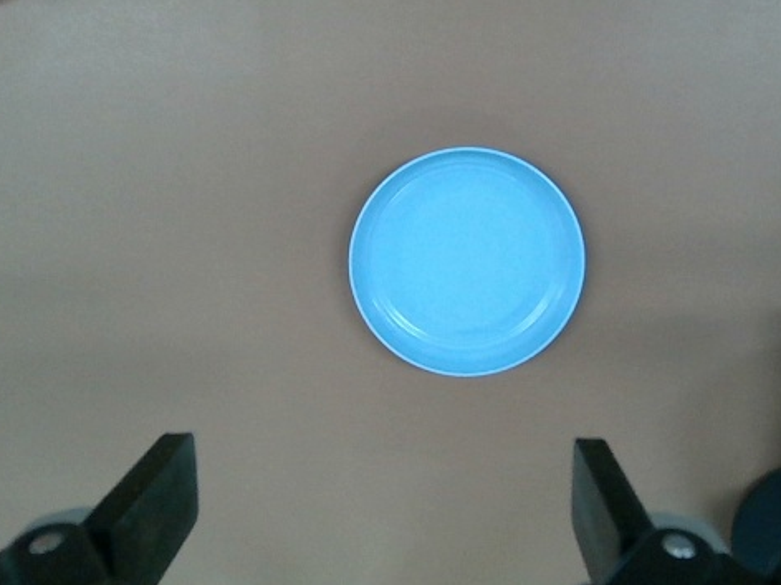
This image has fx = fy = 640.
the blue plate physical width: 0.20 metres.
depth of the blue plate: 0.56 metres.
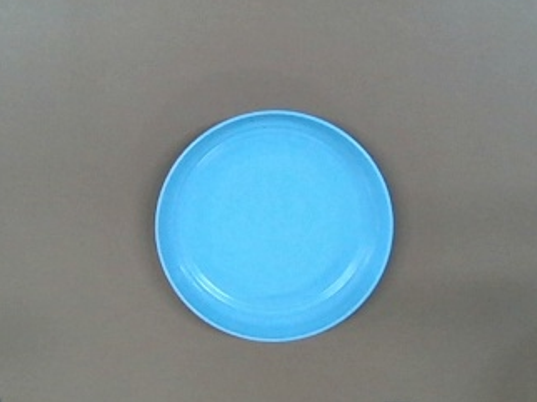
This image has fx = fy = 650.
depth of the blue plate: 0.55 metres.
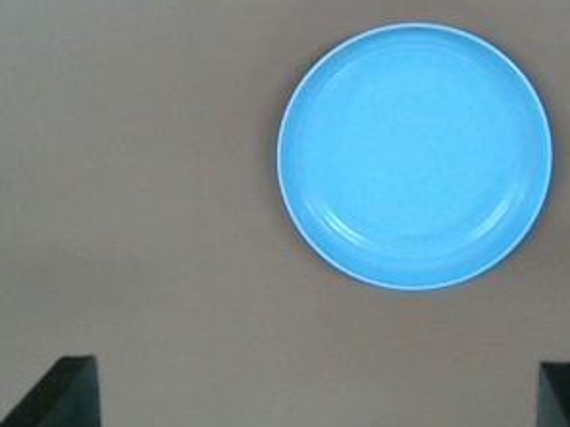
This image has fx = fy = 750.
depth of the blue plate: 0.56 metres.
